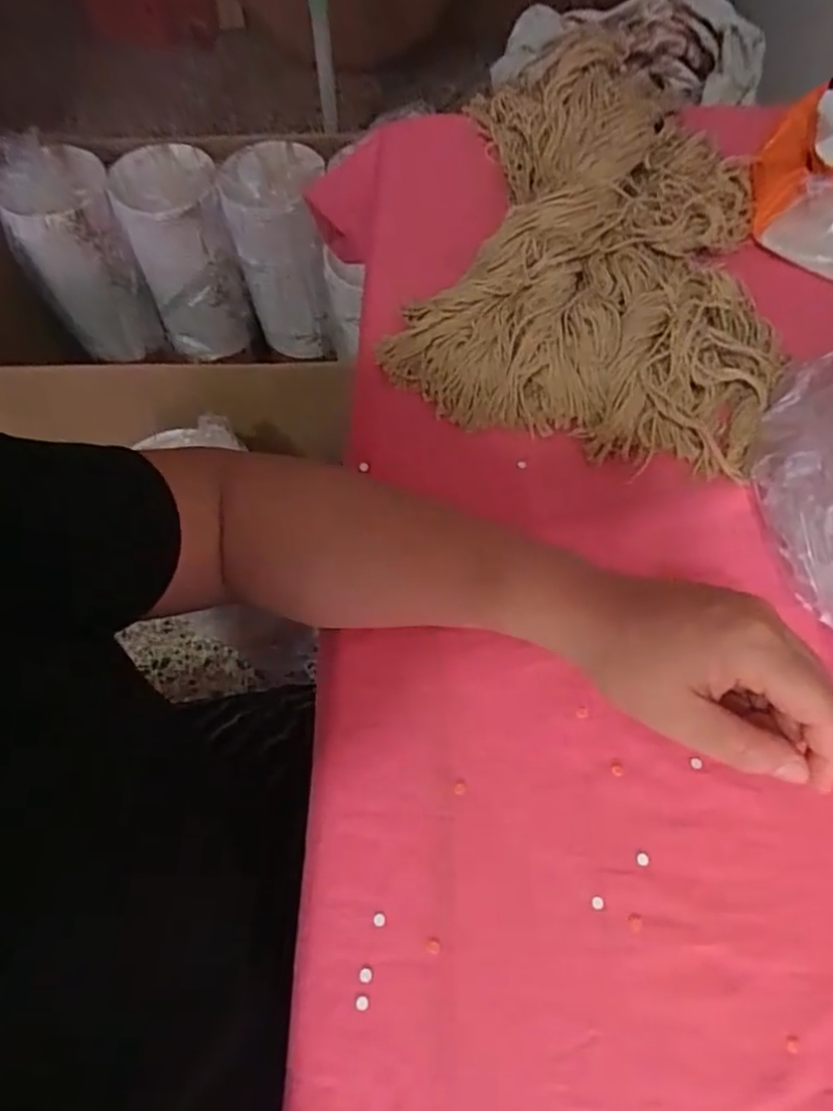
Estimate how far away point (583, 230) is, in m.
0.43
